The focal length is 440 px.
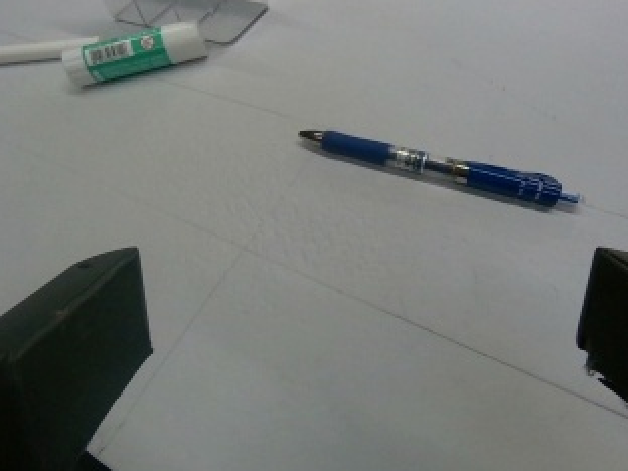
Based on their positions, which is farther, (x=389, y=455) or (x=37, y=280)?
(x=37, y=280)

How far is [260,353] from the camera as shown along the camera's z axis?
0.194 m

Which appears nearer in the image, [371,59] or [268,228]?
[268,228]

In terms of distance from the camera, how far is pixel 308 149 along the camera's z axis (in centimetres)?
25.8

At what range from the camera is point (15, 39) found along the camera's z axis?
37.3 centimetres

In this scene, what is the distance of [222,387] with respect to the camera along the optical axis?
0.188 m

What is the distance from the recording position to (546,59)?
0.275 metres

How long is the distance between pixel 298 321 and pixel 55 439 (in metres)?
0.141

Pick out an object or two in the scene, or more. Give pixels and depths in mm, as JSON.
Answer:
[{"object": "blue pen", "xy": [439, 170], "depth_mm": 228}, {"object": "glue stick", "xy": [135, 51], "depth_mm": 302}]

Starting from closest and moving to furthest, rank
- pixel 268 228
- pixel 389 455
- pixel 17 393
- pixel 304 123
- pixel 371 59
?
pixel 17 393 → pixel 389 455 → pixel 268 228 → pixel 304 123 → pixel 371 59

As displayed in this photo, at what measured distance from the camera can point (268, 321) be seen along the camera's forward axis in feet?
0.662

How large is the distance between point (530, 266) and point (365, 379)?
0.092m

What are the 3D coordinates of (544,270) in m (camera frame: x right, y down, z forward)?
(0.105, 0.016, 0.197)

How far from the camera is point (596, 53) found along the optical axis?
272 mm

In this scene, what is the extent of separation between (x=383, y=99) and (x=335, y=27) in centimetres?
9.0

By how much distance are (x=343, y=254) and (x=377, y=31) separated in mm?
187

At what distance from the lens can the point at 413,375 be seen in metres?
0.180

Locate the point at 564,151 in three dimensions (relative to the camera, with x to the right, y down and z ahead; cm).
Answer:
(13.6, -4.5, 23.3)
